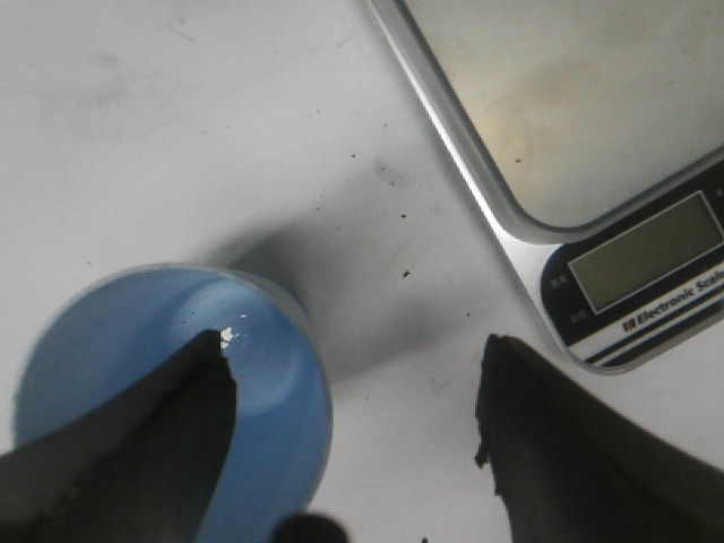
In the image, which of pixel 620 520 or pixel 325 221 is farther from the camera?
pixel 325 221

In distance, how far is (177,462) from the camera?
0.093 m

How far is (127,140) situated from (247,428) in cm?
11.7

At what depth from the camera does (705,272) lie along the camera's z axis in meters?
0.193

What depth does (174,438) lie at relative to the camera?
0.091m

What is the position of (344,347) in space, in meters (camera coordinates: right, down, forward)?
(-0.007, 0.039, 0.215)

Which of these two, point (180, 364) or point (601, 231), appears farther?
point (601, 231)

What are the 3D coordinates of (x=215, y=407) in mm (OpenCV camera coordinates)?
(-29, 32, 110)

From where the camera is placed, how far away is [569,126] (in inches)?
7.01

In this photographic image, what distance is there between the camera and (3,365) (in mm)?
212

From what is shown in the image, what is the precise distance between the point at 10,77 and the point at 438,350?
19.2 centimetres

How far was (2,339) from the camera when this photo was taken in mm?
212

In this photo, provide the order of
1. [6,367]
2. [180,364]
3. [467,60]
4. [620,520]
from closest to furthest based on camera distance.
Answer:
1. [620,520]
2. [180,364]
3. [467,60]
4. [6,367]

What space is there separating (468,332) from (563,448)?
131 mm

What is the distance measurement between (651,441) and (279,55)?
183 mm

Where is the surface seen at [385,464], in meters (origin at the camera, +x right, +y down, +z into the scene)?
(0.009, 0.085, 0.217)

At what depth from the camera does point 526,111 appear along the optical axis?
0.177m

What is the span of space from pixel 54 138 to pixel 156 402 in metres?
0.163

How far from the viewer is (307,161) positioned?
213mm

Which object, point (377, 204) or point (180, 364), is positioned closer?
point (180, 364)

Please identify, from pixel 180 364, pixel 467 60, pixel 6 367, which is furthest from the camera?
pixel 6 367

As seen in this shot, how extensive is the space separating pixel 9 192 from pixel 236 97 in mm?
93

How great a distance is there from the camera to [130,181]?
212 millimetres
